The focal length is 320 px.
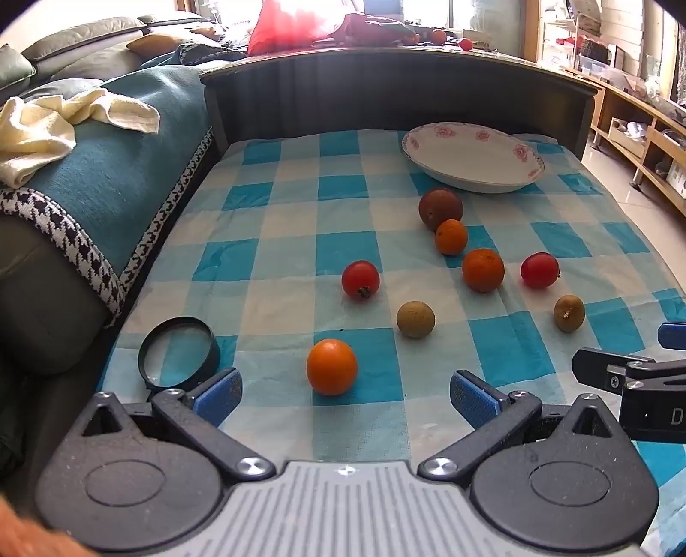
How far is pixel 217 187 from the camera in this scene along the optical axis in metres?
0.370

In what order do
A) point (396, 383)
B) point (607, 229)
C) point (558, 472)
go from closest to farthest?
point (558, 472), point (396, 383), point (607, 229)

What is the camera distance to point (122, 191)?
0.230 metres

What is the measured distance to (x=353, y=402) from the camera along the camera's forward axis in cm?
18.8

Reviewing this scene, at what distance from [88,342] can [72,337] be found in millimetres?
23

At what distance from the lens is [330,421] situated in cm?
18.0

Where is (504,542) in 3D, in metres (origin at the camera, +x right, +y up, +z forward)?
(0.027, -0.042, 0.037)

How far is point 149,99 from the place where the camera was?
27.6 centimetres

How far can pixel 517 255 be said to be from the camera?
0.862 ft

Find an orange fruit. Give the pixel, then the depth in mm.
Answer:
[331,366], 177 mm

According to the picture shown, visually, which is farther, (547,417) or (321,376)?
(321,376)

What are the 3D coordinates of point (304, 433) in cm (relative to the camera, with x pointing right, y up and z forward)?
(-2.4, -8.0, 17.5)

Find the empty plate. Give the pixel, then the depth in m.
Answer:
(472,156), 0.375 m

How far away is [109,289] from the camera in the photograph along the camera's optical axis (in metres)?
0.222

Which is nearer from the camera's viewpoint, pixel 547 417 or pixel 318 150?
pixel 547 417

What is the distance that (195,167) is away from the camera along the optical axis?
14.91 inches

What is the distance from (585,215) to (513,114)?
0.724ft

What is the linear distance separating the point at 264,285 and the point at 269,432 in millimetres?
123

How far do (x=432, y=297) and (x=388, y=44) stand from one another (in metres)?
0.428
